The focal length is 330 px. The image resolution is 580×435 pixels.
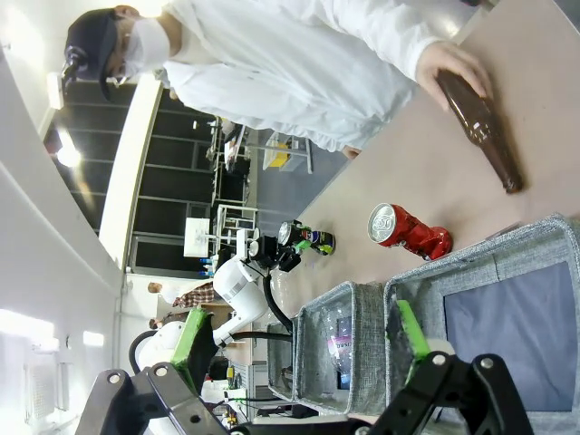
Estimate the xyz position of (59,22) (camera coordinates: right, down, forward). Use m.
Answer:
(-3.162, -2.771, 3.047)

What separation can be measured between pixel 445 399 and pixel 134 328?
5858mm

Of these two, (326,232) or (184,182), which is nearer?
(326,232)

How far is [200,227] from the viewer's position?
563.8 cm

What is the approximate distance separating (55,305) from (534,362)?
352.3cm

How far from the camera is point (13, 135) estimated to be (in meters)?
1.777

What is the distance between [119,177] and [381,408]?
622.9cm

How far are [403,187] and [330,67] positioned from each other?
0.295m

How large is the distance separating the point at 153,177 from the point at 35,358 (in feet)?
15.658

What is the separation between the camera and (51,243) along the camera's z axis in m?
2.586

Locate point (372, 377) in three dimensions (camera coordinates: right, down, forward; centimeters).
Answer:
(12.0, 22.3, 43.8)

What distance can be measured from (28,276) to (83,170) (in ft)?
11.835

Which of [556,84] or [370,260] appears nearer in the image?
[556,84]

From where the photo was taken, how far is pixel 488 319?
34.0 centimetres

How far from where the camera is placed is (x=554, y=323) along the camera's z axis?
25.0 centimetres

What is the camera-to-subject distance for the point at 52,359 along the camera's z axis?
232.0 centimetres

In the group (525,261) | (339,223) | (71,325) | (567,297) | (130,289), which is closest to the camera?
(567,297)

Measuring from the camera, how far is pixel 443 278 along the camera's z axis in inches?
16.36

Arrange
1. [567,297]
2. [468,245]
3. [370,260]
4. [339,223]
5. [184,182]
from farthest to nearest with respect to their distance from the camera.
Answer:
[184,182] → [339,223] → [370,260] → [468,245] → [567,297]

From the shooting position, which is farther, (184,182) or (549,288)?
(184,182)

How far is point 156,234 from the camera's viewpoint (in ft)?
19.665

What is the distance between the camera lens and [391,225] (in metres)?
0.387

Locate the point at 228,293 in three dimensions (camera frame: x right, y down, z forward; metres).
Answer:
(-0.168, 0.184, 0.866)
